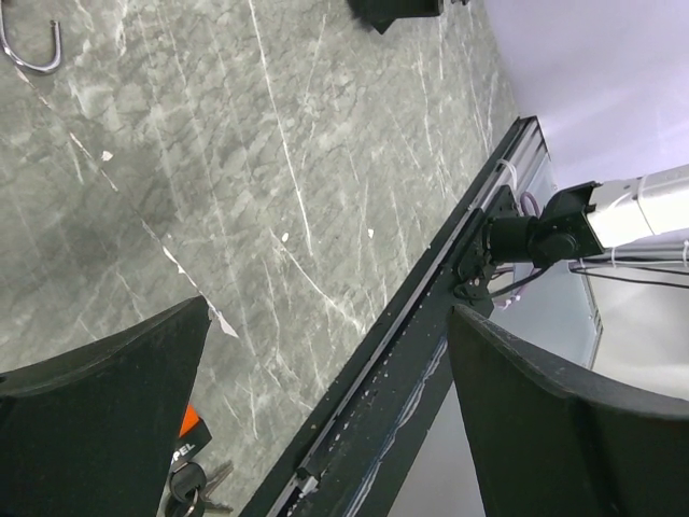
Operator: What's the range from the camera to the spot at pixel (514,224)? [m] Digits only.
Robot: 0.547
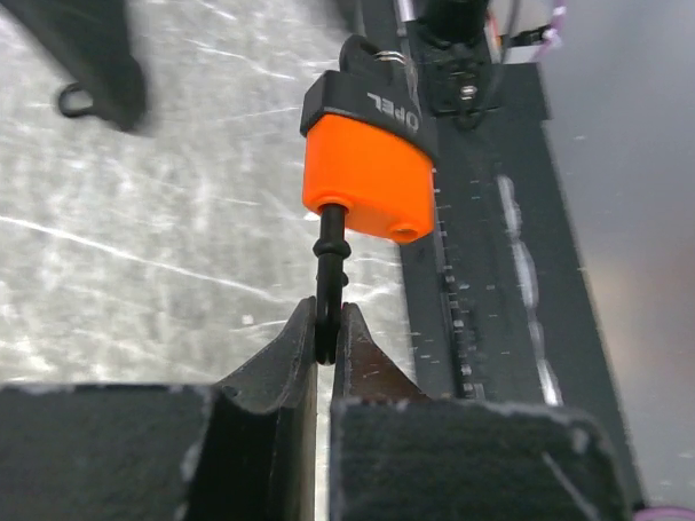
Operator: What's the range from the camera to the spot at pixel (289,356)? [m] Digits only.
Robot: 0.095
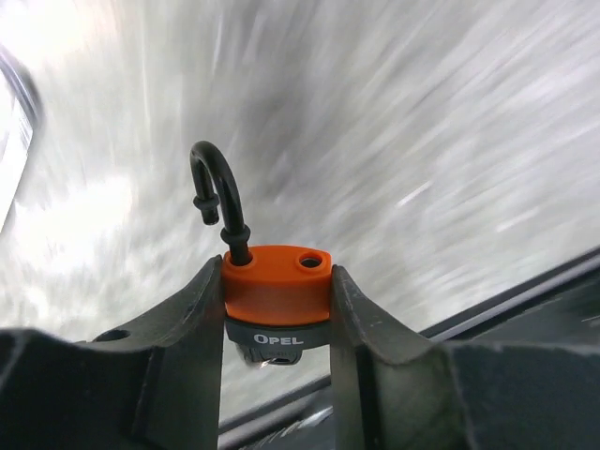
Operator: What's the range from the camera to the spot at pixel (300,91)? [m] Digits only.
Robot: 0.199
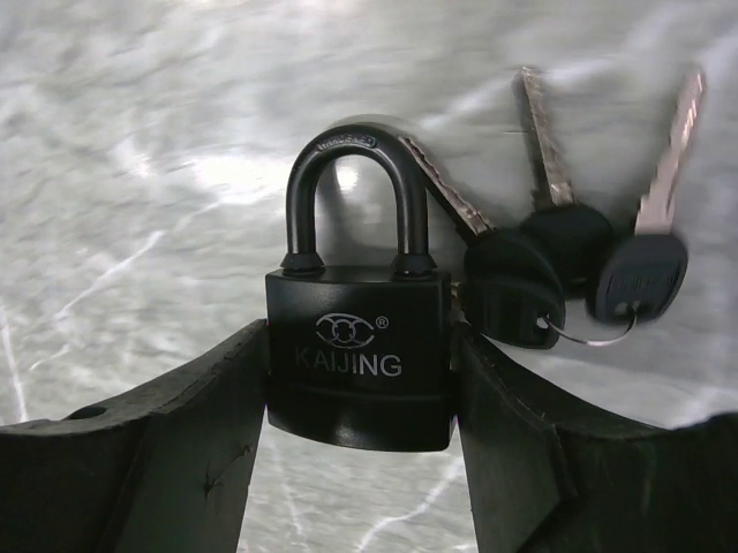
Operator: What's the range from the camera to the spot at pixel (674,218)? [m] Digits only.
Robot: 0.116
